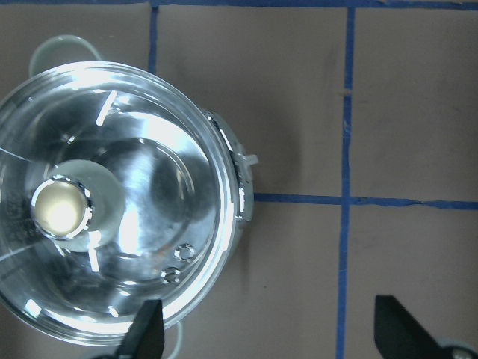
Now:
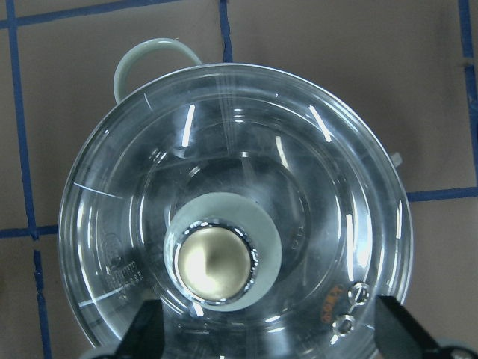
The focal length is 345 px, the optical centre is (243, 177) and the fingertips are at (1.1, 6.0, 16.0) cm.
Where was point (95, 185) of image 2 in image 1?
[7, 144]
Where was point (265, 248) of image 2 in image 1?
[111, 207]
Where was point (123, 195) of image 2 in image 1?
[34, 159]
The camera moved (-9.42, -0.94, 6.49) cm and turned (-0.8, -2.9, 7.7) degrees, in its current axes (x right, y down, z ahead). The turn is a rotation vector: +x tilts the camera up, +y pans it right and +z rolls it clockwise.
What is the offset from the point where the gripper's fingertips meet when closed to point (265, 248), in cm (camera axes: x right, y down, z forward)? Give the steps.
In image 1: (111, 207)
Lens distortion: small
Corrected for the turn = (111, 207) rotated by (0.8, 2.9, -7.7) degrees = (136, 218)
Shift in x = 136 − 265 = -129 px
Pixels from centre = 136 − 243 = -107 px
Depth = (focal length × move right − pixels from centre × move ahead) / shift = (345 × (-9.42) − (-107) × 6.49) / (-129) = (-3249.9 − (-694.43)) / (-129) = -2555.47 / (-129) = 19.8 cm
Right of the camera = (x − centre x) × depth / focal length = (265 − 243) × 19.8 / 345 = 1.3 cm
Down from the camera = (y − centre y) × depth / focal length = (248 − 177) × 19.8 / 345 = 4.1 cm
Offset = (right, down, depth) − fingertips = (1.3, 4.1, 19.8) − (1.1, 6.0, 16.0) = (0.2, -1.9, 3.8) cm
Would closing now pinch that exact spot? no
